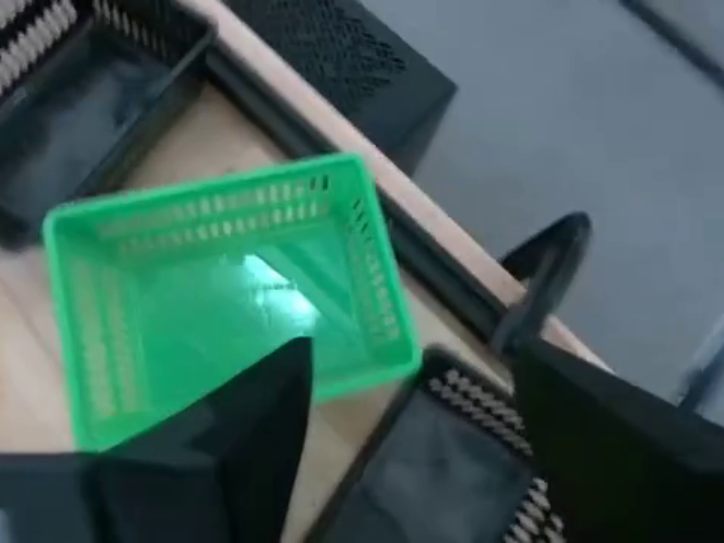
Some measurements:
the tilted green basket near (228, 287) depth value - 0.281 m
the spot at pixel (604, 183) depth value - 1.189 m
the spot at pixel (478, 198) depth value - 1.124 m
the black basket near (454, 451) depth value - 0.271 m
the spot at pixel (156, 116) depth value - 0.274 m
the spot at pixel (264, 116) depth value - 0.297 m
more distant: the spot at pixel (489, 444) or the spot at pixel (667, 128) - The spot at pixel (667, 128)
est. distance the black basket near (454, 451) to the tilted green basket near (228, 287) - 0.158 m
